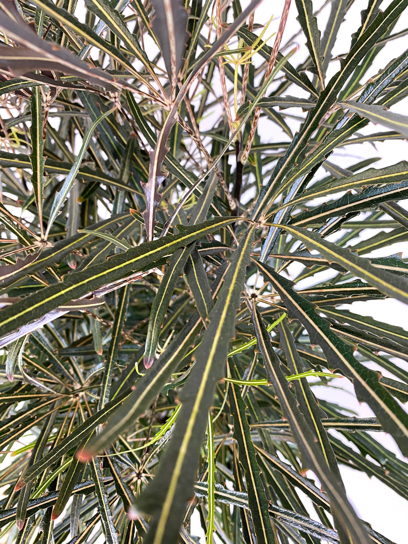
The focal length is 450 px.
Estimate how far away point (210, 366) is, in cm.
16.9
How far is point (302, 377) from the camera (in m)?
0.258
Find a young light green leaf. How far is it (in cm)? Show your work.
Pixel: (73, 172)
Opposite edges: (45, 235), (112, 107)
Apparent size = sqrt((112 - 45)^2 + (235 - 107)^2) = 144 px
Real size ≈ 9.5 cm
Depth = focal length * real size / apparent size = 450 * 9.5 / 144 = 29.7 cm
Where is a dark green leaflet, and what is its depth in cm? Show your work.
Pixel: (150, 382)
Opposite edges: (87, 457), (226, 263)
Apparent size = sqrt((226 - 87)^2 + (457 - 263)^2) = 239 px
Real size ≈ 10.4 cm
Depth = focal length * real size / apparent size = 450 * 10.4 / 239 = 19.6 cm
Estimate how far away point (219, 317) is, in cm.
18.5
